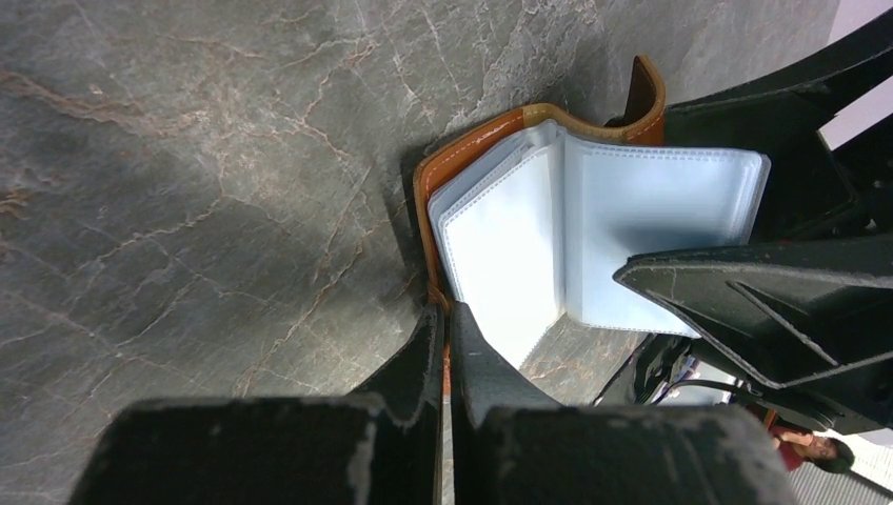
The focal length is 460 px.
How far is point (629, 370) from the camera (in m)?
0.370
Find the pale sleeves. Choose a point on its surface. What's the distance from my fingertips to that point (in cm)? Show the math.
Where the fingertips would meet: at (448, 310), depth ≈ 14.9 cm
Pale sleeves: at (527, 231), depth ≈ 15.3 cm
Ahead = object depth - fingertip depth = 15.3 - 14.9 = 0.4 cm
Right of the fingertips ≈ 2.6 cm
Down from the fingertips ≈ -2.6 cm
Straight-line distance = sqrt(ahead^2 + right^2 + down^2) = sqrt(0.4^2 + 2.6^2 + (-2.6)^2) = 3.7 cm
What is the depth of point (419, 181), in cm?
13.5
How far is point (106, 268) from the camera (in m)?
0.093
